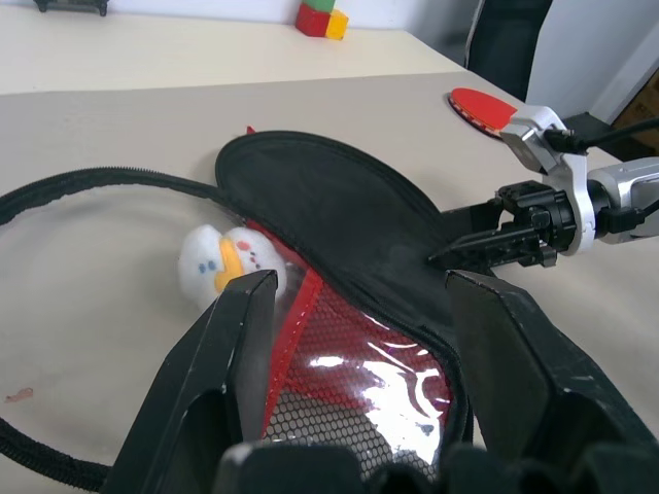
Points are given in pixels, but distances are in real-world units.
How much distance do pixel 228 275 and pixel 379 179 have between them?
225mm

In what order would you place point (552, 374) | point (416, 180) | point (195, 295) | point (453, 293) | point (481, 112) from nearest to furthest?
point (552, 374)
point (453, 293)
point (195, 295)
point (416, 180)
point (481, 112)

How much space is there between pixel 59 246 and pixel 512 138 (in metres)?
0.31

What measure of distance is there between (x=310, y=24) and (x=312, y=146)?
1.370 ft

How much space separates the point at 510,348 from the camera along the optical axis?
0.238 feet

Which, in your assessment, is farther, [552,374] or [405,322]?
[405,322]

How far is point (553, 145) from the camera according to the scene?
0.28 m

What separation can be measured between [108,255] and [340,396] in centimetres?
16.2

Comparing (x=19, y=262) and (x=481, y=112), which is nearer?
(x=19, y=262)

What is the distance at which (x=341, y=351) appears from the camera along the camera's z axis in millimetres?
229

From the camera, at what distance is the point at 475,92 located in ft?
2.27

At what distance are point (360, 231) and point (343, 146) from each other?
112 millimetres

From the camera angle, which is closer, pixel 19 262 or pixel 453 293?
pixel 453 293

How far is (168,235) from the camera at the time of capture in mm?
272

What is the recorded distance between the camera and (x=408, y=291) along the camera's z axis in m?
0.30

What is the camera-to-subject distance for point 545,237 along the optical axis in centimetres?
29.6

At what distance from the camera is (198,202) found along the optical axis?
11.98 inches

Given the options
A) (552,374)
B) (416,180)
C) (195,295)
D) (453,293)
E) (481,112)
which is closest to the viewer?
(552,374)

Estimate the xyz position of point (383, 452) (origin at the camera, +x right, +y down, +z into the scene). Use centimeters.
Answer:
(2.8, 10.3, 20.8)

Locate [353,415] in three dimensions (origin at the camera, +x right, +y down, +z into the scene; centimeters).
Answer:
(1.2, 8.6, 21.2)

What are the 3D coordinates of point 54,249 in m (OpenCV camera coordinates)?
(-0.164, -0.002, 0.239)

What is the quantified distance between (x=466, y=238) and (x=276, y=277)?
0.23m

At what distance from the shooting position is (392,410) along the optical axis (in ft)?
0.73
